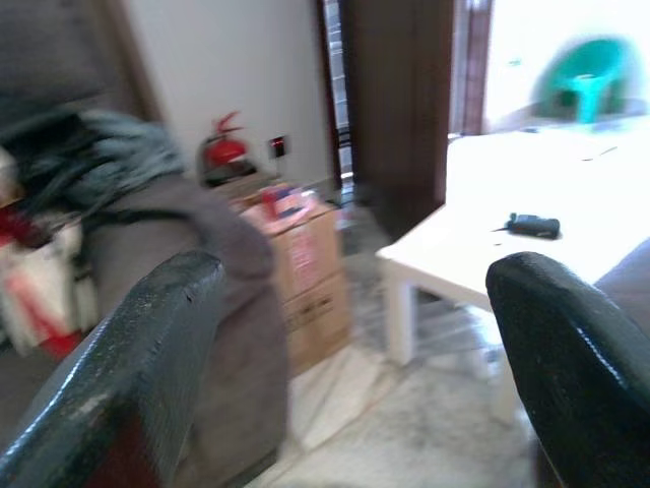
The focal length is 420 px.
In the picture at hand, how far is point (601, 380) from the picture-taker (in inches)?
2.39

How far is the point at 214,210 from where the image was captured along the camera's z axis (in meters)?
0.738

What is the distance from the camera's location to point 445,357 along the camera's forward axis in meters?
1.110

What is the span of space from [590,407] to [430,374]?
3.533 ft

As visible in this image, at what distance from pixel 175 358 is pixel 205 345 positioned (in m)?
0.021

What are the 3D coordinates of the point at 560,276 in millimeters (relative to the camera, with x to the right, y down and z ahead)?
(46, 6, 80)

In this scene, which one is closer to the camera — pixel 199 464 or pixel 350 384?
pixel 199 464

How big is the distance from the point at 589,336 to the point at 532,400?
0.022 metres

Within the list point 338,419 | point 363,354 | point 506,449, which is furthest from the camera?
point 363,354

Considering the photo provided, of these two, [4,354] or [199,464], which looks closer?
[4,354]

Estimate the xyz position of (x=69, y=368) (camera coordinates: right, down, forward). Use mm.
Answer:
(-37, 18, 58)

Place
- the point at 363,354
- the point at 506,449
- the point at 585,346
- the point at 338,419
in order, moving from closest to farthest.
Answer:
the point at 585,346 → the point at 506,449 → the point at 338,419 → the point at 363,354

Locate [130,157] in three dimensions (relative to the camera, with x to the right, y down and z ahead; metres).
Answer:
(-0.428, -0.192, 0.885)

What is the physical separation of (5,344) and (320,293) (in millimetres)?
646

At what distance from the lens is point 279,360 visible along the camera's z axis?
79.4 centimetres

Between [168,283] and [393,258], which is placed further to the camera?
[393,258]

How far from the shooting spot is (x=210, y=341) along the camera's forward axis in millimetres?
95

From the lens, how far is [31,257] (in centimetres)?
60.6

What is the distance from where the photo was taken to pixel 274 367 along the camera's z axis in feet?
2.592

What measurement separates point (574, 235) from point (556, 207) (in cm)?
13.6

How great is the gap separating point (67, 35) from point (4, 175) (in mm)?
453

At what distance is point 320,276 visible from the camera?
3.430 feet

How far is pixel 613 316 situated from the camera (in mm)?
66
